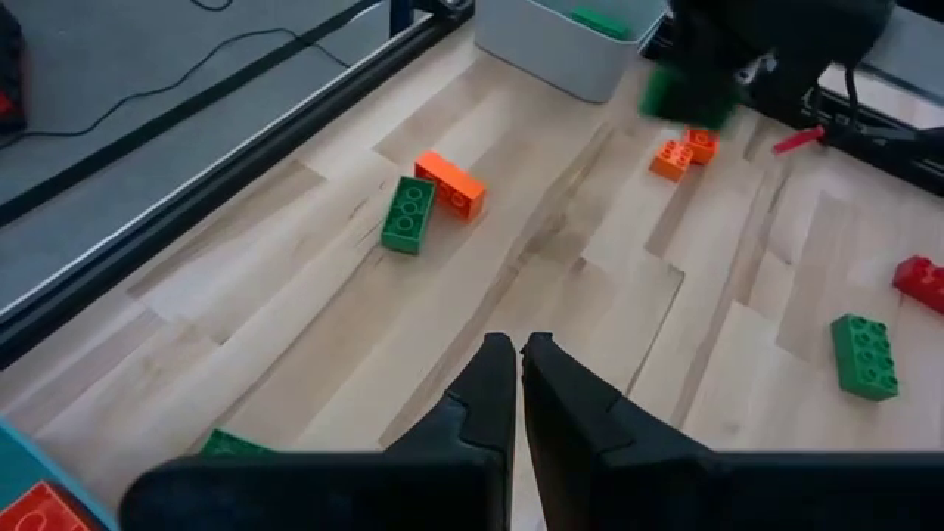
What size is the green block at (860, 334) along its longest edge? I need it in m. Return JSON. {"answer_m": 0.068}
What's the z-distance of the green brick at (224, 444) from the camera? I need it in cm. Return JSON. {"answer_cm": 28.5}
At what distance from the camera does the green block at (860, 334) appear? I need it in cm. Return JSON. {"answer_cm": 38.6}
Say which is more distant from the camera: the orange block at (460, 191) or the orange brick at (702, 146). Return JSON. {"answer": "orange brick"}
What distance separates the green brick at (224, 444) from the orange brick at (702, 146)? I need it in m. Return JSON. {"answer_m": 0.489}
